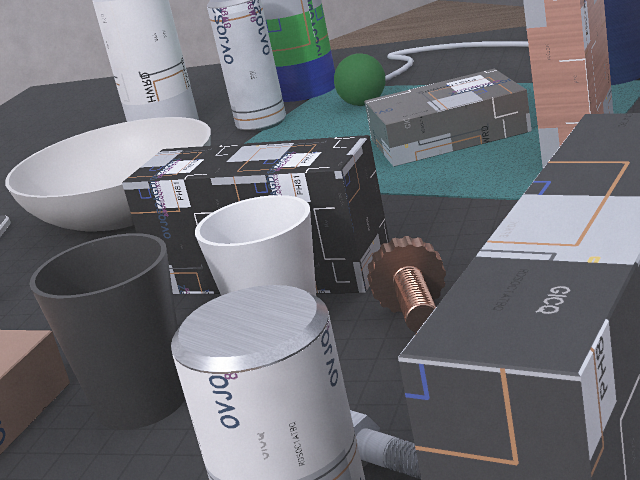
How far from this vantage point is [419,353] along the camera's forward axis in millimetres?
321

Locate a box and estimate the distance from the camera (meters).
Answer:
(448,116), 0.883 meters

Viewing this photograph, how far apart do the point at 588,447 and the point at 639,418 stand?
0.205ft

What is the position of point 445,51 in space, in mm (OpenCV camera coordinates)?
(144, -216, 1197)

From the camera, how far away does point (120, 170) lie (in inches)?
38.52

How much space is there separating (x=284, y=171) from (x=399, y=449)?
235mm

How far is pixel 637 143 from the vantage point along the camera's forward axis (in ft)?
1.44

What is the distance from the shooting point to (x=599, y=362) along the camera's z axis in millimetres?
311

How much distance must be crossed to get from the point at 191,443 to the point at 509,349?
300 millimetres

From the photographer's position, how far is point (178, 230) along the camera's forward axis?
0.72 m

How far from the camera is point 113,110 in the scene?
1.25m

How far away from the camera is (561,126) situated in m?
0.79

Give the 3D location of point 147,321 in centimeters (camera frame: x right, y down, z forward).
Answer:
(-9.4, 4.5, 57.1)

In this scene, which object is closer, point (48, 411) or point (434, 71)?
point (48, 411)

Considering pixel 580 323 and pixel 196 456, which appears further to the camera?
pixel 196 456

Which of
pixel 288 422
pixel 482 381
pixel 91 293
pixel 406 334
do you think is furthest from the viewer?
pixel 406 334

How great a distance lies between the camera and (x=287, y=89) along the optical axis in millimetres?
1125

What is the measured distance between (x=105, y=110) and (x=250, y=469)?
90.2 centimetres
